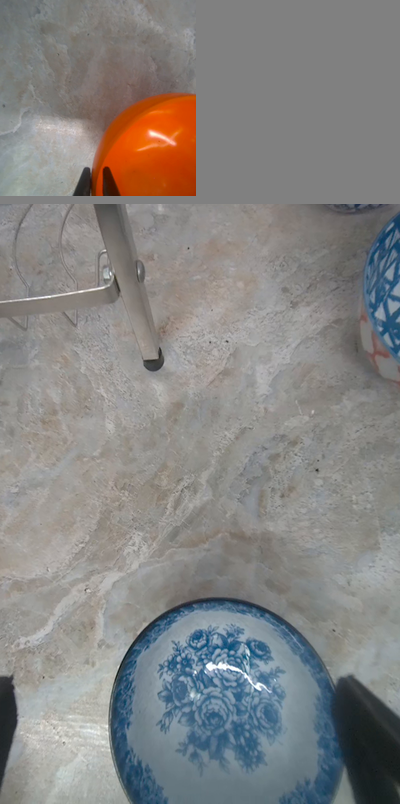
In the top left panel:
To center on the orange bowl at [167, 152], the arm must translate right.
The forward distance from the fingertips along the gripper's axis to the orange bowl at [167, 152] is 1.4in.
